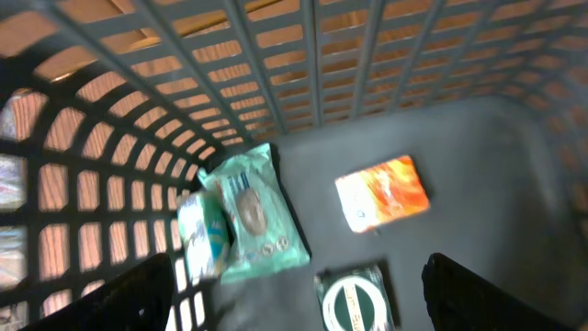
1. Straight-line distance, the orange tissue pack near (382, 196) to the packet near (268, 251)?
12.0 cm
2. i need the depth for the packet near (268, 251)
27.7 cm
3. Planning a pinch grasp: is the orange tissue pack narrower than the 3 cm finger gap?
nope
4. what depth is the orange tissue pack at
28.5 cm
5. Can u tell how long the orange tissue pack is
7.7 cm
